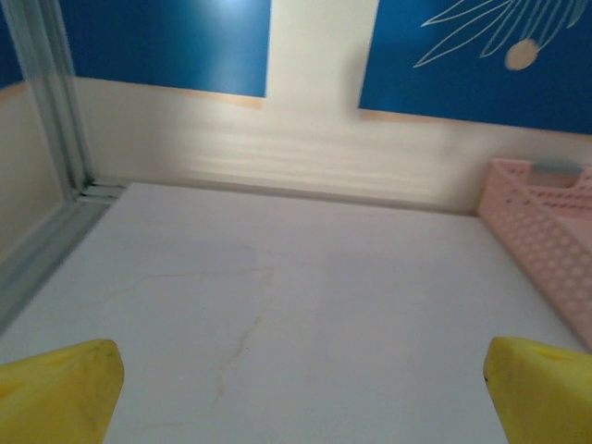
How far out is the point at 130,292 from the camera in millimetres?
341

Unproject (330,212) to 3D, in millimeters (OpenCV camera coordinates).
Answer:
(47, -13, 499)

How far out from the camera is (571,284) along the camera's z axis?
35.9 centimetres

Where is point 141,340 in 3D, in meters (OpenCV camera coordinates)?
(-0.129, 0.099, 0.299)

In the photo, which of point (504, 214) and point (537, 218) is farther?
point (504, 214)

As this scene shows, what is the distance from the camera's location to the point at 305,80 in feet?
1.53

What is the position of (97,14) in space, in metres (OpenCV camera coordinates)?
(-0.238, -0.248, 0.431)

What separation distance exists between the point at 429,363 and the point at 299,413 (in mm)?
123

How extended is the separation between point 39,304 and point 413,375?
32.8 cm

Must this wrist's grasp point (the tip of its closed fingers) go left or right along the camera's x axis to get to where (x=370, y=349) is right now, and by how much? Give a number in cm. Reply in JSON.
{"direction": "right", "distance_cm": 6.3}

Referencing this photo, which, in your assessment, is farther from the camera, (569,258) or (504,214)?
(504,214)

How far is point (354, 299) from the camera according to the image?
1.199 ft

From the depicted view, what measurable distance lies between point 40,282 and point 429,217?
1.552ft

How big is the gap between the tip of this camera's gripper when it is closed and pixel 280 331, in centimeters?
23.7

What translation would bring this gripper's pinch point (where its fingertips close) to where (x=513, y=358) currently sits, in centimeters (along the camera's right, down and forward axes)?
(4.8, -0.4, -1.1)

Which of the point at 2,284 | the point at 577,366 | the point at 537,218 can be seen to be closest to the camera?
the point at 577,366

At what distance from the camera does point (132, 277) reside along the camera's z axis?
35.8cm

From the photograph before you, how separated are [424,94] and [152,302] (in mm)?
410

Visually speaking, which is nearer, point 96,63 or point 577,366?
point 577,366

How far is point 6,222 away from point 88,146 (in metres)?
0.15

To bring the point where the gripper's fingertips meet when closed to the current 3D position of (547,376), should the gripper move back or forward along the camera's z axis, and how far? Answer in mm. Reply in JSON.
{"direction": "back", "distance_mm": 22}

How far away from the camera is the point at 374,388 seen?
0.935 feet

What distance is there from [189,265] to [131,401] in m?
0.15

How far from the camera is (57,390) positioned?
72 mm

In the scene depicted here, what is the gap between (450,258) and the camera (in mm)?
437

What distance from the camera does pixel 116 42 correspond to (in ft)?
1.47

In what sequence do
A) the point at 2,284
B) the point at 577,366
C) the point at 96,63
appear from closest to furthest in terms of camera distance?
the point at 577,366 < the point at 2,284 < the point at 96,63
